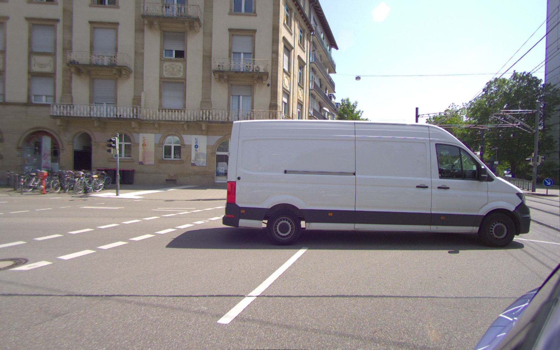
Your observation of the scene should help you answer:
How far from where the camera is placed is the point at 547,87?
5255 centimetres

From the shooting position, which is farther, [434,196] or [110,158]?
[110,158]

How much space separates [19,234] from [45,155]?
18.7m

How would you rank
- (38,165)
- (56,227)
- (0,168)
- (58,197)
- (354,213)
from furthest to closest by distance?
(38,165) → (0,168) → (58,197) → (56,227) → (354,213)

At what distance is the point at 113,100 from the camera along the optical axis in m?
21.5

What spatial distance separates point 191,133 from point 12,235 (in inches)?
612

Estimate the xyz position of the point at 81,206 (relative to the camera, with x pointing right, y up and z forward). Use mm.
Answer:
(-7890, -1340, 11748)

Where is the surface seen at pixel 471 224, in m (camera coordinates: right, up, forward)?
(4.03, -1.05, 5.98)

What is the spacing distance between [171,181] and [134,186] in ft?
8.45

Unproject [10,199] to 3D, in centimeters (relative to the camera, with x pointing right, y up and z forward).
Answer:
(-1256, -126, 1368)

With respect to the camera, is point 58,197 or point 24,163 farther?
point 24,163

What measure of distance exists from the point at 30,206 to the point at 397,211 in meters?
13.1

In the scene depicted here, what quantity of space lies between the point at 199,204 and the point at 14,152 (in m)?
17.6

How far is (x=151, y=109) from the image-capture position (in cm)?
2113

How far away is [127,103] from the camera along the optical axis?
70.1ft

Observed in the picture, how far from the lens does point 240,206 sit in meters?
5.85

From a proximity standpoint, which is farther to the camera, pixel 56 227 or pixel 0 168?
pixel 0 168

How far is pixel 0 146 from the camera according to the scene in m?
20.9

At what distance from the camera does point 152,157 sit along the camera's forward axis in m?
21.4

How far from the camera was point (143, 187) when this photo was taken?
19199mm

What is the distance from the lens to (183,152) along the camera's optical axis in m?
21.5

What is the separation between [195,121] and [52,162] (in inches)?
534

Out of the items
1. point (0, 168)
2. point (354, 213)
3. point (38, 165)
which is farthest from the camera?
point (38, 165)
